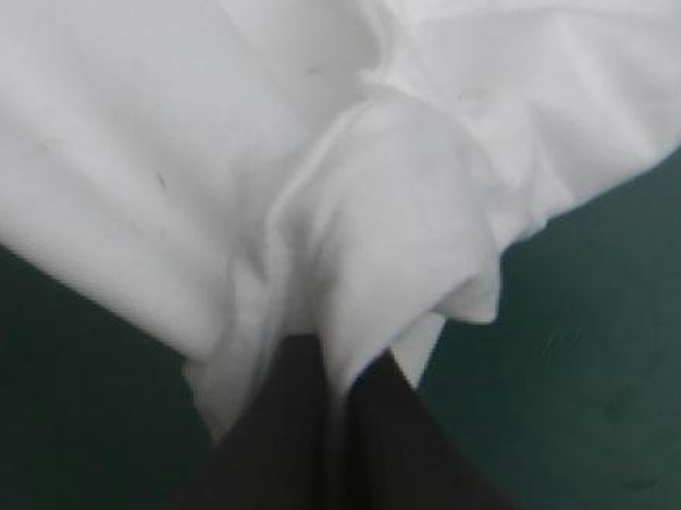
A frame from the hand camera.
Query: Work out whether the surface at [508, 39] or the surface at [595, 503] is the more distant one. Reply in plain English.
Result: Probably the surface at [595, 503].
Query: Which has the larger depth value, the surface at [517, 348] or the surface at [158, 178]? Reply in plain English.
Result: Farther: the surface at [517, 348]
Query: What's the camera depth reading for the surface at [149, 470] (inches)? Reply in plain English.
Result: Depth: 9.4 inches.
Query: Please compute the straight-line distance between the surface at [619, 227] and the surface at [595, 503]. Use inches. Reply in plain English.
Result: Around 3.0 inches, point to point.
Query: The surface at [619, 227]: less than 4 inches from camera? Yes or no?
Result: no
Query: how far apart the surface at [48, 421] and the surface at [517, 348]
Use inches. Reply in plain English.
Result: Just about 5.7 inches.
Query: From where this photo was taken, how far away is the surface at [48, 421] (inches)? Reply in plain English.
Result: It's about 9.6 inches away.
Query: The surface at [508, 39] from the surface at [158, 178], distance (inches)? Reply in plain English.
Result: roughly 3.5 inches
